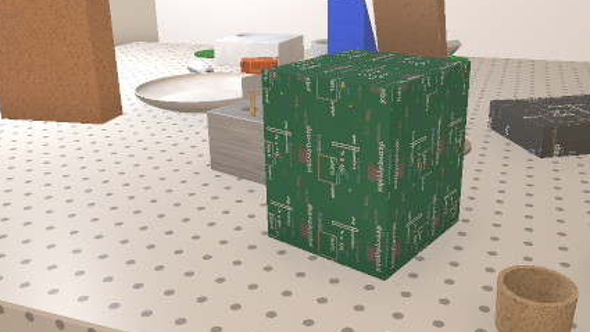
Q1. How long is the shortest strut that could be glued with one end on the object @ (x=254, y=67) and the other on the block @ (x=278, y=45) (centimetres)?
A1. 1.0 cm

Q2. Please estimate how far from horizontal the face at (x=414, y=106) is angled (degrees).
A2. 90°

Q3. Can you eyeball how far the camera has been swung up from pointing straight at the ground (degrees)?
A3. 70°

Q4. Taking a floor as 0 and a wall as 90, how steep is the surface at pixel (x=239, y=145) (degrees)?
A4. 90°

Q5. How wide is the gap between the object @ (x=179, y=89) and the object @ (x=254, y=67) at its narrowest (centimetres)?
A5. 9.1 cm

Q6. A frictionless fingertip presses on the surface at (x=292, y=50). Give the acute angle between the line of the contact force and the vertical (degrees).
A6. 90°

